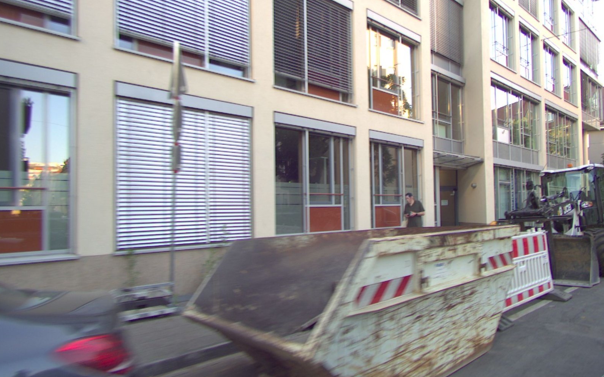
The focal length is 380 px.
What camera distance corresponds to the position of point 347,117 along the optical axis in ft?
31.1

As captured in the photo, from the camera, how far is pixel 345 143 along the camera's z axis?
987 cm

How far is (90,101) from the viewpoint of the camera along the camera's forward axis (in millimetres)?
5811

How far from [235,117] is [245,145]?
1.89 ft

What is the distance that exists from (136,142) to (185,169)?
0.93m

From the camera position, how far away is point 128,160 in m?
6.22

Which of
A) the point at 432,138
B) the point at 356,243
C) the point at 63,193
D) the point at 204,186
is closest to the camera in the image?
the point at 356,243

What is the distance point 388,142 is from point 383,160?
2433mm

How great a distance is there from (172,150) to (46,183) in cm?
193

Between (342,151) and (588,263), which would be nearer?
(588,263)

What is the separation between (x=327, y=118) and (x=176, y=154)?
3.82 metres

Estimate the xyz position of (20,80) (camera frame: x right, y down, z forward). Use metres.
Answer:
(-3.93, -1.46, 5.31)

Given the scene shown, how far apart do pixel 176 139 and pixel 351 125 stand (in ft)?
16.7

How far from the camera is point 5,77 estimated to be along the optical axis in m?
5.20

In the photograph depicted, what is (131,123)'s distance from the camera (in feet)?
20.6

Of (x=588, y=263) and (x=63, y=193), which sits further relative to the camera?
(x=588, y=263)

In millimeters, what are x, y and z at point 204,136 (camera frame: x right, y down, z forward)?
(-1822, -931, 7081)

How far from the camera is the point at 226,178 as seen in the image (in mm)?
7319

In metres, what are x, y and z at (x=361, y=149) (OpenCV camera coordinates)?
(1.55, -0.98, 9.81)

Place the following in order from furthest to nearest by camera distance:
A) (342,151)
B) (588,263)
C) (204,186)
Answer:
(342,151)
(588,263)
(204,186)

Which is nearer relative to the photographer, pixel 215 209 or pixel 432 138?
pixel 215 209

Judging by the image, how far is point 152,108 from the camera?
6.49 metres

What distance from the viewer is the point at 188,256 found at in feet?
21.9
